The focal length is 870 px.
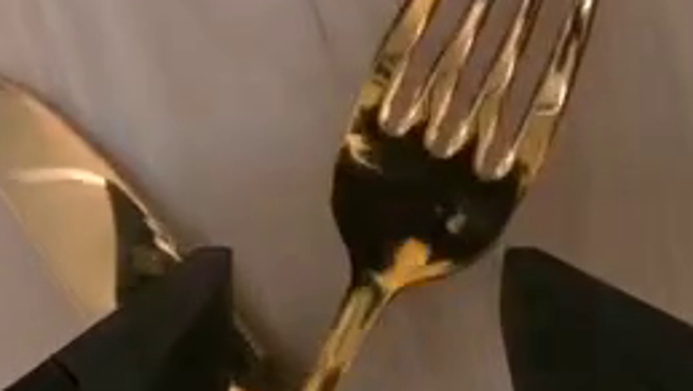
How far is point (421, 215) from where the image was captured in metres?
0.114

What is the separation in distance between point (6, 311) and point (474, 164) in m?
0.072

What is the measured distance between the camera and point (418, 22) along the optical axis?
0.116m

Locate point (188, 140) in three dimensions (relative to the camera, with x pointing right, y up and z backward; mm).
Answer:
(-23, 8, -123)

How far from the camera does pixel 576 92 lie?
0.118m

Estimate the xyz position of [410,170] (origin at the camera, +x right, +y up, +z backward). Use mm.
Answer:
(8, 3, -114)

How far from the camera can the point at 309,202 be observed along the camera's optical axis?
123mm

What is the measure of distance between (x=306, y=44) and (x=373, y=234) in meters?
0.028

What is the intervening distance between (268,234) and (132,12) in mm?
37

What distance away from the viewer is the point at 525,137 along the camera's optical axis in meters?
0.114

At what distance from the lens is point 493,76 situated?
0.115 meters

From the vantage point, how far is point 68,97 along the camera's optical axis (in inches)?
4.84

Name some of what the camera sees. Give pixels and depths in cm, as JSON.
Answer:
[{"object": "gold knife blade", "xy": [54, 170], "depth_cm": 12.4}, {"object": "fork", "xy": [421, 199], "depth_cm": 11.4}]

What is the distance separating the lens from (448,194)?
11.4 cm

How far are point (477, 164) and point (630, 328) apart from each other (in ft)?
0.119
